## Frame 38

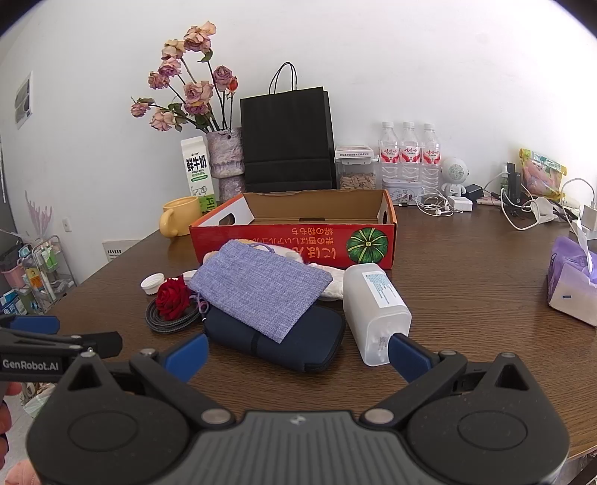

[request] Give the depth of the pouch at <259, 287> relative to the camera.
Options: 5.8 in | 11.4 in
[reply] 11.4 in
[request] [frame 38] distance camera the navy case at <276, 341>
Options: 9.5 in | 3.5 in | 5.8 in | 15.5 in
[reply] 9.5 in
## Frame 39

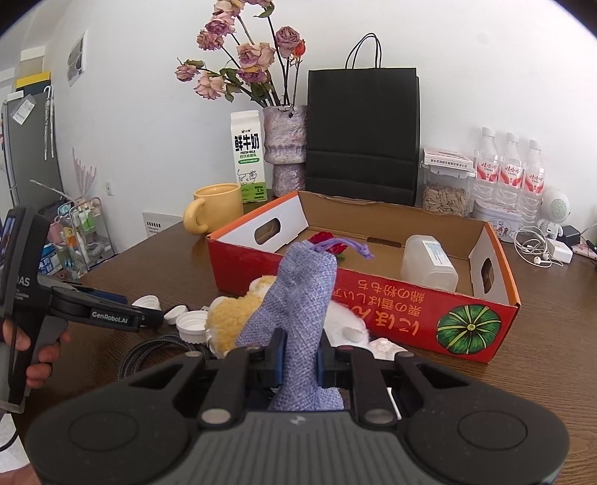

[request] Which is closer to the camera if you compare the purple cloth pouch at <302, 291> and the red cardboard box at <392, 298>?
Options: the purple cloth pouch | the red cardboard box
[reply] the purple cloth pouch
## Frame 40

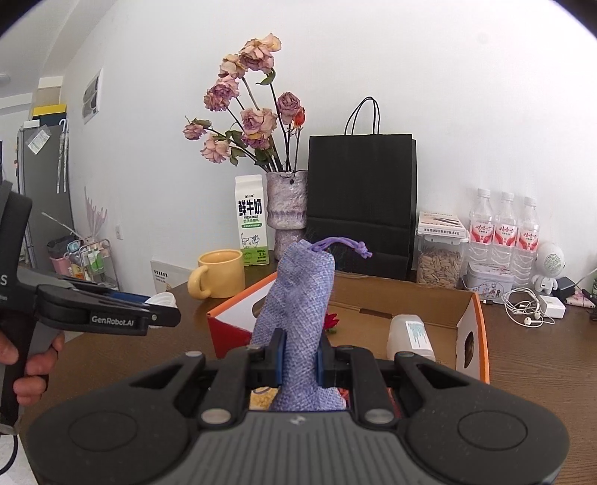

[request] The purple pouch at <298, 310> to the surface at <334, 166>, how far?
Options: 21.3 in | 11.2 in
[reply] 21.3 in
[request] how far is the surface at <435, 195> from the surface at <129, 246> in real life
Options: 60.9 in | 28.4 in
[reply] 60.9 in
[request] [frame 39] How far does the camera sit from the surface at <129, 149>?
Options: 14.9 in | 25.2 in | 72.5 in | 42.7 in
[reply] 42.7 in
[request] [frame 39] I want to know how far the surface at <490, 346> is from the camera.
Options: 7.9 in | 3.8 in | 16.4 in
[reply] 7.9 in
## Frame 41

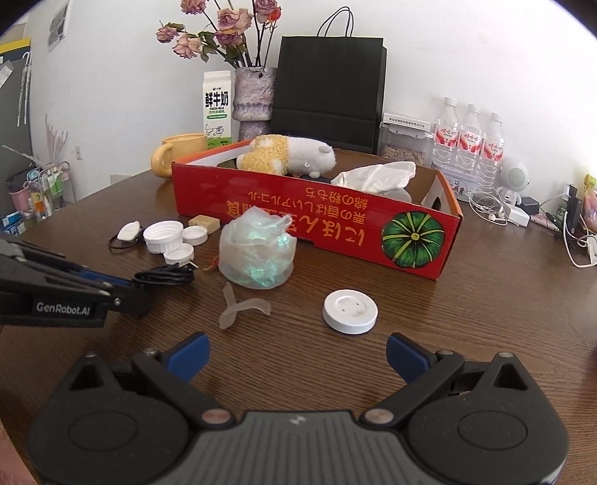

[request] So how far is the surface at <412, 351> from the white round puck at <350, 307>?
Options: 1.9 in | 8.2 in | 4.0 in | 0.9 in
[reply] 4.0 in
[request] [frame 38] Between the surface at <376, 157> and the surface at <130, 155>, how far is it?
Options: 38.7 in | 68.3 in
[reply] 38.7 in
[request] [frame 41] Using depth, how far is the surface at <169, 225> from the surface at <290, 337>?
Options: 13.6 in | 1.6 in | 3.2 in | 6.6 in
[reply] 6.6 in
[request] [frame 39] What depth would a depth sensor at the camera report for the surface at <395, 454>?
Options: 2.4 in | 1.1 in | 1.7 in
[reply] 1.7 in
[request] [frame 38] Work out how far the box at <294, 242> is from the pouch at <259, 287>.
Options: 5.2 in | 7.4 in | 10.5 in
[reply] 5.2 in
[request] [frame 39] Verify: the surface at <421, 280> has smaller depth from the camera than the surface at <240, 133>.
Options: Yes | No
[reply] Yes
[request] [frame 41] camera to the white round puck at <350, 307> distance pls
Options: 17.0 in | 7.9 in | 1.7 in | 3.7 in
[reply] 7.9 in
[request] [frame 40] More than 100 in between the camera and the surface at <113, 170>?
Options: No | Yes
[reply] No
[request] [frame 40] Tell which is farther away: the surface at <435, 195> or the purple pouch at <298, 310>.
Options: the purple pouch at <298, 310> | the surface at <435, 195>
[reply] the surface at <435, 195>
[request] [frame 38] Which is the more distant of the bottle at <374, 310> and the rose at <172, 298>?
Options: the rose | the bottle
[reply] the rose
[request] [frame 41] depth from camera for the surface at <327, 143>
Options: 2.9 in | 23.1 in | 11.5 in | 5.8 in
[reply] 23.1 in
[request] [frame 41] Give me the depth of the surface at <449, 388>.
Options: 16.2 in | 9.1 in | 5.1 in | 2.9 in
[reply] 2.9 in
